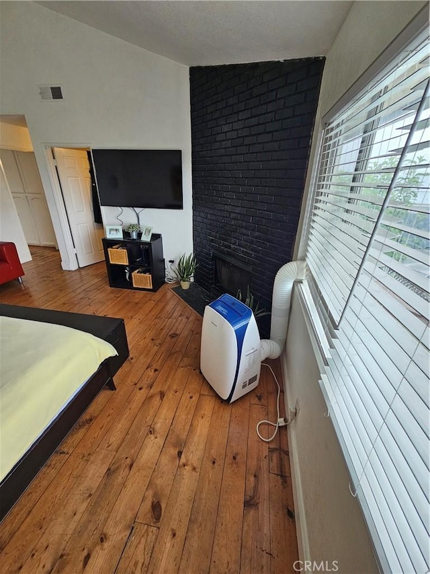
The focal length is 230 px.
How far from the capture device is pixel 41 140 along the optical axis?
10.9 feet

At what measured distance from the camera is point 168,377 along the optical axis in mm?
1925

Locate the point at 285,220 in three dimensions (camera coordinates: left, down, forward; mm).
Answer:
(-584, -548, 1920)

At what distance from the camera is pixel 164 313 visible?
2854 millimetres

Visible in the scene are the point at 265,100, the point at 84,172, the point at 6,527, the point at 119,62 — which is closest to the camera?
the point at 6,527

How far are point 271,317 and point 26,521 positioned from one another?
194 centimetres

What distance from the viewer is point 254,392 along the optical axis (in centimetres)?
181

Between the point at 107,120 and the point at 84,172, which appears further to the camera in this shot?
the point at 84,172

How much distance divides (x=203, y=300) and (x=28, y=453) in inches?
86.4

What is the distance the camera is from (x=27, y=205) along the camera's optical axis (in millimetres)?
5055

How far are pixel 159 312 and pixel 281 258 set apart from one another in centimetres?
162

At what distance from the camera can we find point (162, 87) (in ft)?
9.08

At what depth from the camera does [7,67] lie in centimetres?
302

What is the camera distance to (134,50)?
2686 mm

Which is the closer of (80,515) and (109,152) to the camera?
(80,515)

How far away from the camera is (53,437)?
4.20 feet

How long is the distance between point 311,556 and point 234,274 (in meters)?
2.14

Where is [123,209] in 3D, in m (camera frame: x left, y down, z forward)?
(1.35, -1.15, 3.46)

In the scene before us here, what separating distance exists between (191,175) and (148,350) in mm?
2248

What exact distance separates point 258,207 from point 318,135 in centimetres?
70

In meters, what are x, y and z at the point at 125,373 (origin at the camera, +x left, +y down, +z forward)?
(0.75, 0.72, 1.96)

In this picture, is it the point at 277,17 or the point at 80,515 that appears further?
the point at 277,17

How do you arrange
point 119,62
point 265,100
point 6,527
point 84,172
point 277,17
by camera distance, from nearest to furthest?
point 6,527 < point 277,17 < point 265,100 < point 119,62 < point 84,172
